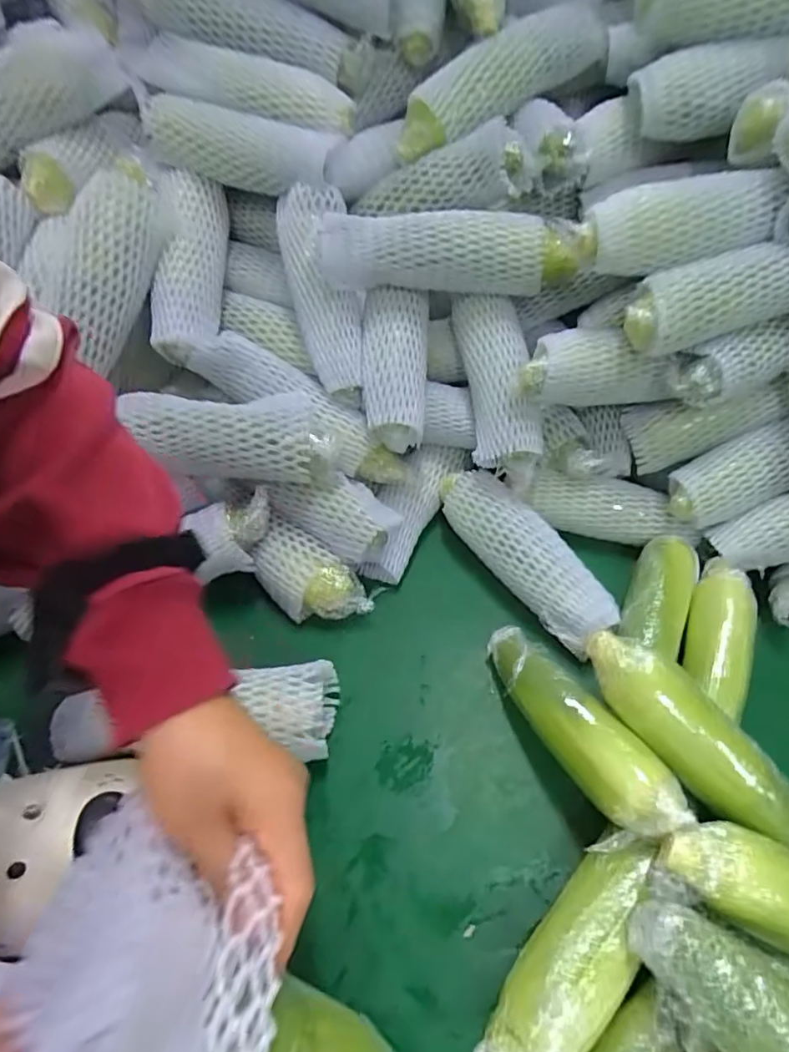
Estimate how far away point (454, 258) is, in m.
0.479
